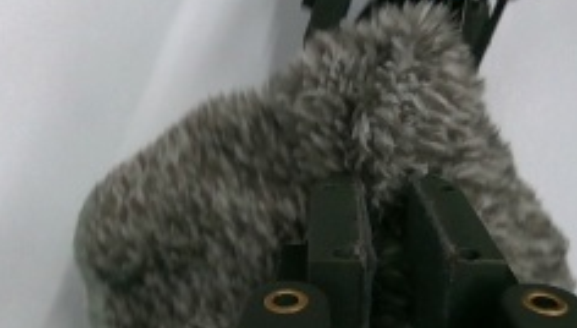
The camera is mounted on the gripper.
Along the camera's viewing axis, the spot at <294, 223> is 11 centimetres out.
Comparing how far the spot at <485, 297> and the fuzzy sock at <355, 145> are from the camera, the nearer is the spot at <485, 297>.
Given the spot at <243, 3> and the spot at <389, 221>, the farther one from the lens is the spot at <243, 3>.
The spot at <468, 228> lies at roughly 8 centimetres from the camera.
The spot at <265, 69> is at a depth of 21 centimetres.
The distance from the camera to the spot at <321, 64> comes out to 12 centimetres.
